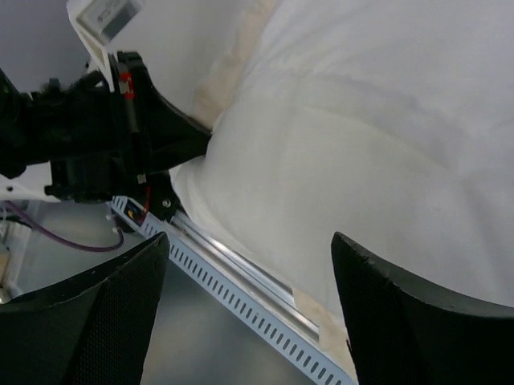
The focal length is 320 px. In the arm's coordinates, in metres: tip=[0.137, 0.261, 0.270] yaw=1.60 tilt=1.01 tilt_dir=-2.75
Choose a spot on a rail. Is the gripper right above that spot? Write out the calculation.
Rail: at (242, 293)
Where the gripper would land: (356, 220)
Offset right in the picture ≈ -0.161 m
Offset up in the picture ≈ -0.110 m
Picture right, in the arm's axes = (cos(yaw), sin(yaw)) = (cos(1.60), sin(1.60)) = (-0.029, 1.000)
Picture up, in the arm's axes = (-sin(yaw), cos(yaw)) = (-1.000, -0.029)
Move = offset right * picture right + offset up * picture up = -0.161 * (-0.029, 1.000) + (-0.110) * (-1.000, -0.029) = (0.115, -0.158) m
New position = tip + move = (0.137, 0.261) + (0.115, -0.158) = (0.252, 0.103) m
Distance to move = sqrt(0.115^2 + (-0.158)^2) = 0.195 m
Lined up (within 0.02 m)? 0.195 >= 0.02, so no
